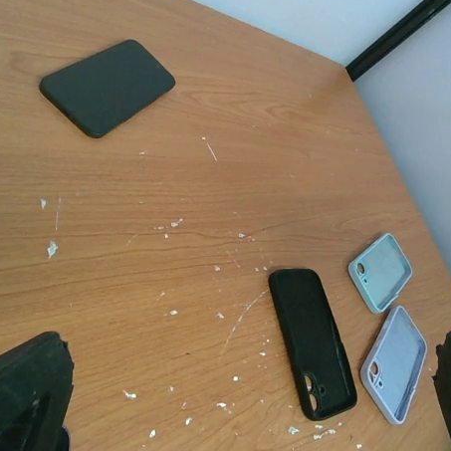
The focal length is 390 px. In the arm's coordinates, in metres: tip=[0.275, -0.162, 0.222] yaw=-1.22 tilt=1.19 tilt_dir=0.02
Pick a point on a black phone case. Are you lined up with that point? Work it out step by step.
Black phone case: pixel (316, 350)
Where the gripper would land, going straight down: (28, 439)
Error right in the picture: about 0.251 m
Error up in the picture: about 0.099 m
Picture right, in the arm's axes = (cos(yaw), sin(yaw)) = (cos(-1.22), sin(-1.22)) = (0.344, -0.939)
Picture up, in the arm's axes = (-sin(yaw), cos(yaw)) = (0.939, 0.344)
Move = error right * picture right + error up * picture up = 0.251 * (0.344, -0.939) + 0.099 * (0.939, 0.344) = (0.179, -0.202) m
Target = tip + move = (0.275, -0.162) + (0.179, -0.202) = (0.454, -0.364) m
Length of the move = sqrt(0.179^2 + (-0.202)^2) = 0.270 m
Lined up (within 0.02 m)? 0.270 >= 0.02, so no
